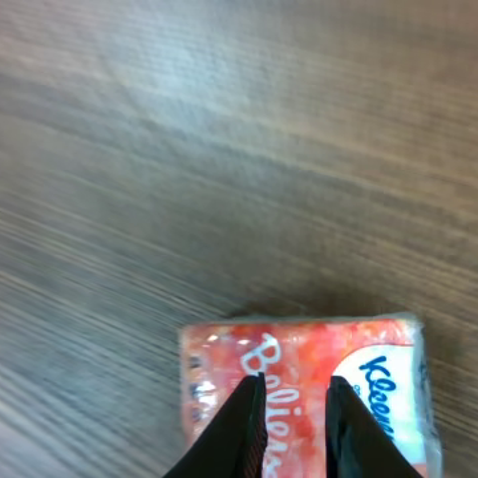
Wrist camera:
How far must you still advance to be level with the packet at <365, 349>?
About 2.2 centimeters along the axis.
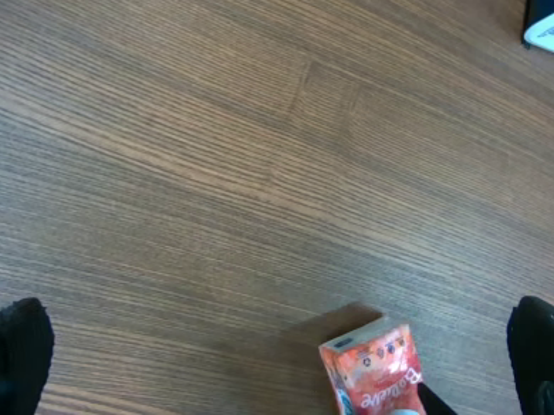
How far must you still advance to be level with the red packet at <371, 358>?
About 11.5 centimeters along the axis.
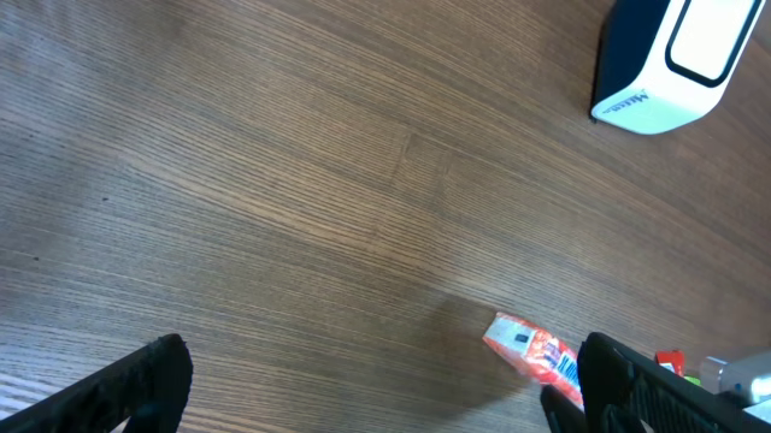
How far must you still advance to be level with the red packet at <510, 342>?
About 14.3 centimeters along the axis.
